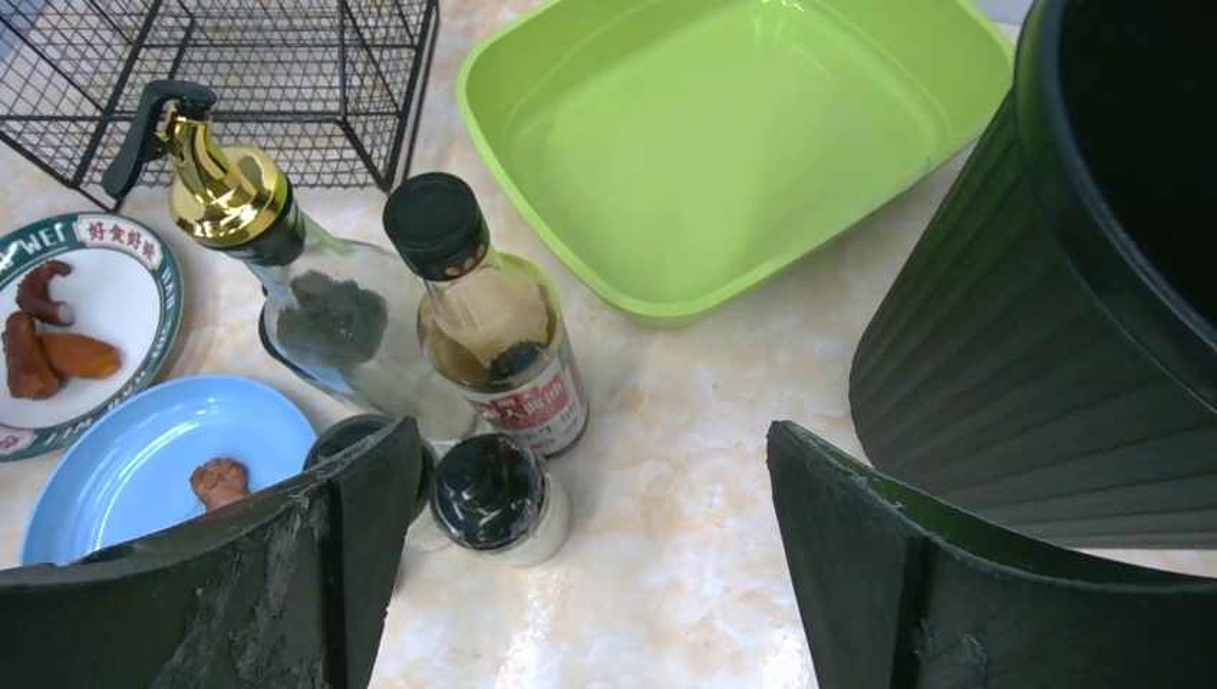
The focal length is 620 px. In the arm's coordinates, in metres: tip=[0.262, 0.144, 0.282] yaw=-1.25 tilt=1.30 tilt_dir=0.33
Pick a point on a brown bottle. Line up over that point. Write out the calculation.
Brown bottle: at (492, 330)
Going straight down, the gripper lands at: (624, 560)
Error right in the picture: about -0.048 m
Error up in the picture: about 0.071 m
Picture right, in the arm's axes = (cos(yaw), sin(yaw)) = (cos(-1.25), sin(-1.25)) = (0.315, -0.949)
Picture up, in the arm's axes = (-sin(yaw), cos(yaw)) = (0.949, 0.315)
Move = error right * picture right + error up * picture up = -0.048 * (0.315, -0.949) + 0.071 * (0.949, 0.315) = (0.052, 0.068) m
New position = tip + move = (0.262, 0.144) + (0.052, 0.068) = (0.314, 0.212) m
Length of the move = sqrt(0.052^2 + 0.068^2) = 0.086 m
Lined up before moving (within 0.02 m)? 0.086 >= 0.02, so no
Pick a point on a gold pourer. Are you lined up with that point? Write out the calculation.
Gold pourer: at (230, 197)
Going straight down, the gripper lands at: (624, 560)
Error right in the picture: about -0.113 m
Error up in the picture: about 0.079 m
Picture right, in the arm's axes = (cos(yaw), sin(yaw)) = (cos(-1.25), sin(-1.25)) = (0.315, -0.949)
Picture up, in the arm's axes = (-sin(yaw), cos(yaw)) = (0.949, 0.315)
Move = error right * picture right + error up * picture up = -0.113 * (0.315, -0.949) + 0.079 * (0.949, 0.315) = (0.039, 0.132) m
New position = tip + move = (0.262, 0.144) + (0.039, 0.132) = (0.301, 0.276) m
Length of the move = sqrt(0.039^2 + 0.132^2) = 0.138 m
Lined up (within 0.02 m)? 0.138 >= 0.02, so no
